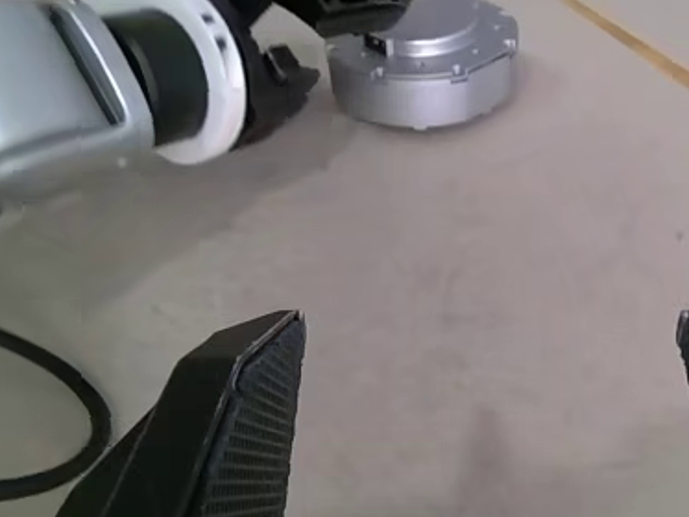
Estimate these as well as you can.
The depth of the surface at <436, 296> is 25.1 cm.
In the real scene, the surface at <442, 48> and the surface at <588, 329> are separated by 15.1 cm, point to point.
Looking through the camera, the surface at <302, 135> is about 34.6 cm away.
The surface at <569, 191> has a depth from the camera of 28.9 cm.
The range from the camera to the surface at <442, 48> is 32.1 cm.
Straight-line distance, the surface at <56, 89> to the surface at <569, 191>: 18.8 cm.
The surface at <588, 329> sits 23.1 cm from the camera.
